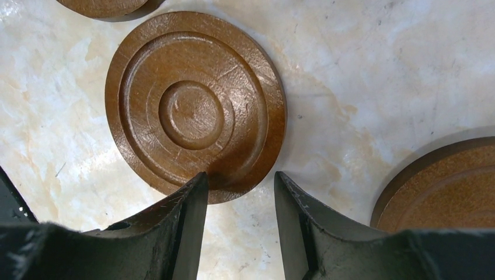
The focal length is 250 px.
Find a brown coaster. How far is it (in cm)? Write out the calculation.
Location: (195, 99)
Edges: (106, 88), (285, 124)
Apparent span = √((285 − 106)² + (124 − 88)²) = 183 px
True span ≈ 10.7 cm
Depth = focal length × true span / apparent span = 250 × 10.7 / 183 = 14.6 cm
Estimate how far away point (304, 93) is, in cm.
13.3
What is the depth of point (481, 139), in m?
0.12
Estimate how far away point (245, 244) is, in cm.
17.2
